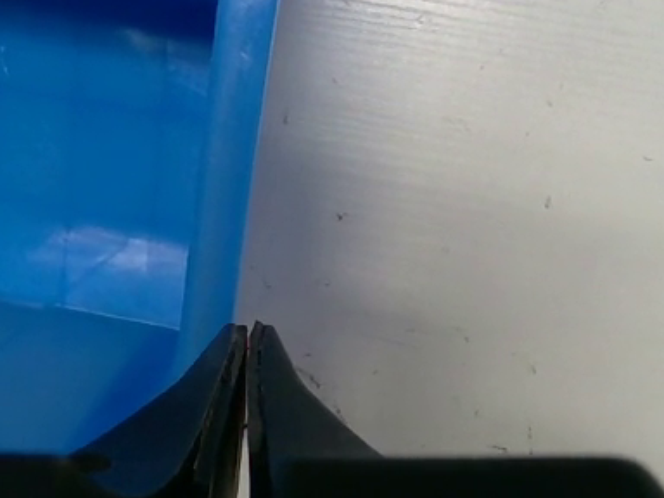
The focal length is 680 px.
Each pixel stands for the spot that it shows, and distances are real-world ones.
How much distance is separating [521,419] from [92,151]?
0.198 m

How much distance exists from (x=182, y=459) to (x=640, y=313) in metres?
0.230

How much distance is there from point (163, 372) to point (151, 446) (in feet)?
0.530

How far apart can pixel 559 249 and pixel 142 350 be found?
0.159 meters

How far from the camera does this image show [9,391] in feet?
0.672

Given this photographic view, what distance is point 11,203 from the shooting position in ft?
0.837

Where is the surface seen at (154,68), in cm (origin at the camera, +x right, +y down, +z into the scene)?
(-6.4, -6.5, 24.1)

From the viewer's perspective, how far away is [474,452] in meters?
0.280

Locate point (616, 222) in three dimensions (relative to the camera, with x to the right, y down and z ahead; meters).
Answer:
(0.102, -0.010, 0.253)

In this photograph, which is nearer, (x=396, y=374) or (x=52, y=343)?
(x=52, y=343)

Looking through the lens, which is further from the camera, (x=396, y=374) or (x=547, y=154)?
(x=396, y=374)

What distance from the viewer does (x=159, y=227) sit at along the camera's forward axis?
25.6cm

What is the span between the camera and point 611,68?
0.785 feet

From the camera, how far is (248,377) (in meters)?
0.115

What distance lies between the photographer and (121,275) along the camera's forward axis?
10.31 inches

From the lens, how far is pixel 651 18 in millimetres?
235

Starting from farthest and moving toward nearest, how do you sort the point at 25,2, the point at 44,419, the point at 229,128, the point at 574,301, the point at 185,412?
1. the point at 574,301
2. the point at 25,2
3. the point at 44,419
4. the point at 229,128
5. the point at 185,412

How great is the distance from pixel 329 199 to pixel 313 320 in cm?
4.9

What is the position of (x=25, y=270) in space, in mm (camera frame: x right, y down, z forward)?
(-123, 9, 262)

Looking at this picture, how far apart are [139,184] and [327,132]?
74 millimetres

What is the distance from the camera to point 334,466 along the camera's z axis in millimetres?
34

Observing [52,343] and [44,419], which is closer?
[44,419]

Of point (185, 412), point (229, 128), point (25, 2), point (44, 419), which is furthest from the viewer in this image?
point (25, 2)
